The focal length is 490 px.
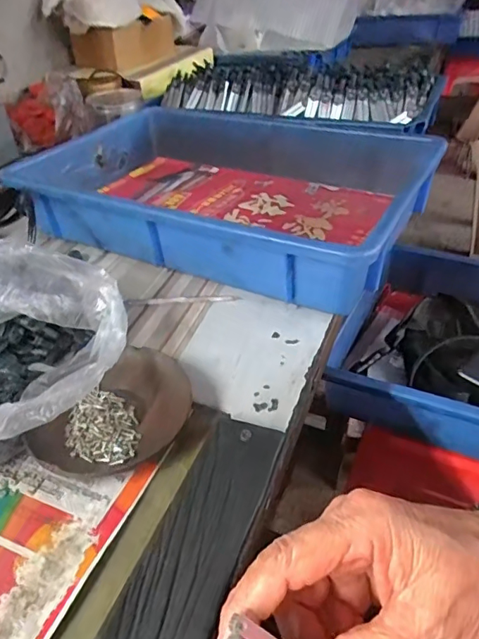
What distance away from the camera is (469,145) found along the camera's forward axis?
151.7cm

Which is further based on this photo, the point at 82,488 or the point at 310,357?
the point at 310,357

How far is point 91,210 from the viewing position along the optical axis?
0.50 meters

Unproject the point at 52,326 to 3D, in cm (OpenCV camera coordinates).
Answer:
(-16.1, 0.6, 41.5)

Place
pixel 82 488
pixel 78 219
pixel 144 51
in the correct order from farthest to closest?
pixel 144 51, pixel 78 219, pixel 82 488

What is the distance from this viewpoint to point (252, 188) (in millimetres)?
661

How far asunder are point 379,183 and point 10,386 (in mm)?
499

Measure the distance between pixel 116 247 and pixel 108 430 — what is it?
0.26 m

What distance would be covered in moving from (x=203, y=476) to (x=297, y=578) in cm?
12.3

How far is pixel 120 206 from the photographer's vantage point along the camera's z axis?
0.47 m

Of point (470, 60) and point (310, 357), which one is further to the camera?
point (470, 60)

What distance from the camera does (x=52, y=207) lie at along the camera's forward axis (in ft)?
1.75

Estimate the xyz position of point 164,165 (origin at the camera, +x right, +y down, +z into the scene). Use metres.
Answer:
(-0.116, -0.238, 0.749)

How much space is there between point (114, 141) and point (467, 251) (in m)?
1.67

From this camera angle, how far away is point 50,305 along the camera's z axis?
0.40 meters

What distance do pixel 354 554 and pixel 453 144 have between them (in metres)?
1.58

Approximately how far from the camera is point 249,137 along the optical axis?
2.188 ft

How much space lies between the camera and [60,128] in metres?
0.74

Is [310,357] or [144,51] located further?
[144,51]

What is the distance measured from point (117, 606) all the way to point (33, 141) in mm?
734

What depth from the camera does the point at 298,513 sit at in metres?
1.00

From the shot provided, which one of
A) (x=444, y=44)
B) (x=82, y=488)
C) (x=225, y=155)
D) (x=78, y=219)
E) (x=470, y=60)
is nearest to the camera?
(x=82, y=488)

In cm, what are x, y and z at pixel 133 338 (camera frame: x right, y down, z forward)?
(-9.5, 1.7, 43.0)
